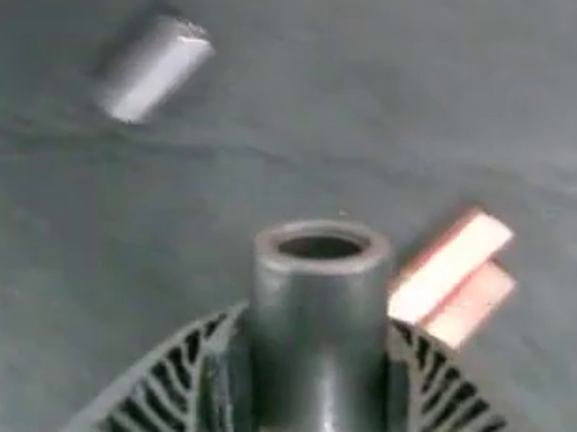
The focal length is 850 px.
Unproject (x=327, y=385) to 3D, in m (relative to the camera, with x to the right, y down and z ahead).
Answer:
(0.005, 0.023, 0.115)

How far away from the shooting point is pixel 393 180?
283 mm

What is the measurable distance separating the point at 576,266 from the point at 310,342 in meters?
0.18

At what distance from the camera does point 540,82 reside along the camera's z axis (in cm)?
26.7

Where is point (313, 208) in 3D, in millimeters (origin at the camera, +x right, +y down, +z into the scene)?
(9, -3, 291)

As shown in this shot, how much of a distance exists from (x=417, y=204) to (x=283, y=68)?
65 mm

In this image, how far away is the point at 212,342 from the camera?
0.12m

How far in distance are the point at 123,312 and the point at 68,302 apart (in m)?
0.02

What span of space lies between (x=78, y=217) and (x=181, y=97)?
5.9cm

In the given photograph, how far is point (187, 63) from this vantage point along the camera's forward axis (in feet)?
0.98

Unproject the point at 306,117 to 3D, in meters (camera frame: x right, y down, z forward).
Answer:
(0.006, -0.033, 0.289)

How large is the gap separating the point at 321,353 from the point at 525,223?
0.572 ft

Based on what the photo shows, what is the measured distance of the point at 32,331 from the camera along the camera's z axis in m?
0.32

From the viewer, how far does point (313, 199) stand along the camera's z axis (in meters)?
0.29

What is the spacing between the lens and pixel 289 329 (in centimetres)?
11.4

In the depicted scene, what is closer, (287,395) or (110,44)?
(287,395)

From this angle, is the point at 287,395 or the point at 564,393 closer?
the point at 287,395

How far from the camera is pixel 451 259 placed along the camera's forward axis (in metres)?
0.27

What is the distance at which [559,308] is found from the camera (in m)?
0.27

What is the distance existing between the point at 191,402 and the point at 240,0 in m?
0.21
